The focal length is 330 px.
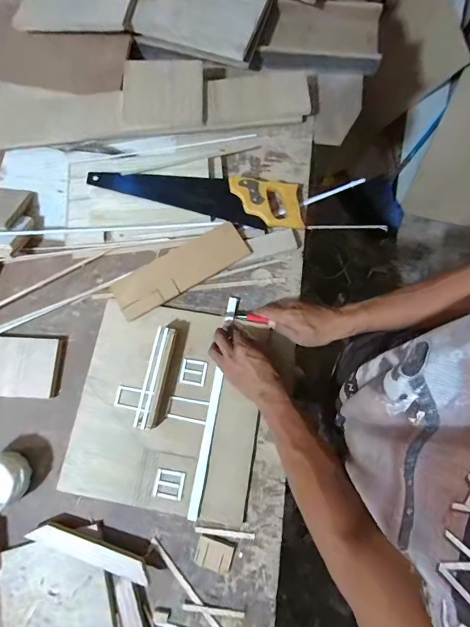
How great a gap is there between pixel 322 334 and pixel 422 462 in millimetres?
278

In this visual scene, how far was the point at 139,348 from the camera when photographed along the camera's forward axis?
59.3 cm

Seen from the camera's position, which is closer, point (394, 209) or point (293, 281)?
point (293, 281)

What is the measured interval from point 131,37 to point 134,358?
0.683 meters

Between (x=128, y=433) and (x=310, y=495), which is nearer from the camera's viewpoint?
(x=310, y=495)

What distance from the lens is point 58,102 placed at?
0.666 meters

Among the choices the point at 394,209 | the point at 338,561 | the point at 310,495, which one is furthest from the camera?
the point at 394,209

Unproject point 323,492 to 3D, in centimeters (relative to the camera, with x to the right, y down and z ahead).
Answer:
(9.0, 18.0, 34.1)

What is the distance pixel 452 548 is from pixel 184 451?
43.7cm

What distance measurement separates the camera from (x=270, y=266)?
0.631 m

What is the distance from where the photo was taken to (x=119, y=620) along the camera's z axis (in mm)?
511

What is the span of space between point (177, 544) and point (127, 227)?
555 mm

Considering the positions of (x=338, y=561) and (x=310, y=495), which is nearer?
(x=338, y=561)

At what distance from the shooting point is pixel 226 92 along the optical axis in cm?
66.5

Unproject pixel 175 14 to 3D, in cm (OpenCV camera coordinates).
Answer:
(-12.6, -63.4, 66.4)

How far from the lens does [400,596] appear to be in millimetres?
264

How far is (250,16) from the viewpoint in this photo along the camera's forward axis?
2.103 ft

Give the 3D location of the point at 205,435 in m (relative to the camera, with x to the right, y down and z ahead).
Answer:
(-0.050, 0.203, 0.557)

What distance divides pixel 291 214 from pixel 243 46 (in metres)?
0.364

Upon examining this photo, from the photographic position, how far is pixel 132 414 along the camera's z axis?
56.7 cm

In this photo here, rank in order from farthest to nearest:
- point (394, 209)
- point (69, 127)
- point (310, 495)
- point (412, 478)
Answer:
point (394, 209) > point (69, 127) > point (310, 495) > point (412, 478)

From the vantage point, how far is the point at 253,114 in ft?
2.239

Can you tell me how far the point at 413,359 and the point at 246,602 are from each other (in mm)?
482
